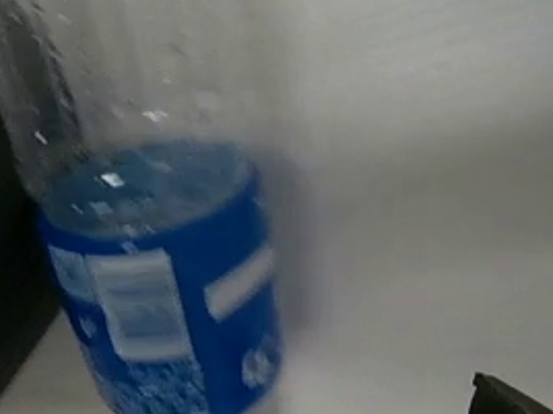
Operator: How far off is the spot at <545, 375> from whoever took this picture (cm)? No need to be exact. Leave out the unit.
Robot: 26
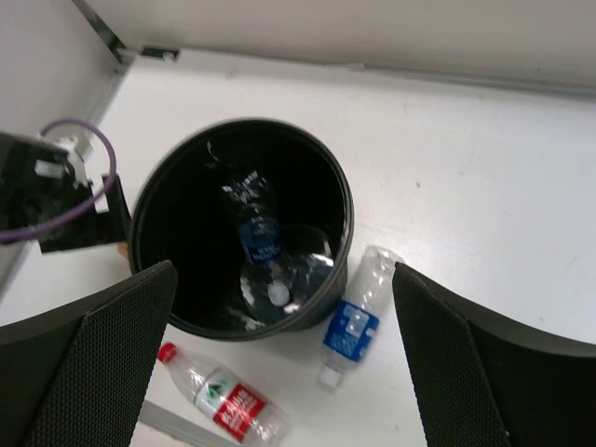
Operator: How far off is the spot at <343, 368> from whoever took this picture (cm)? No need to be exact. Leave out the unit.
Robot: 52
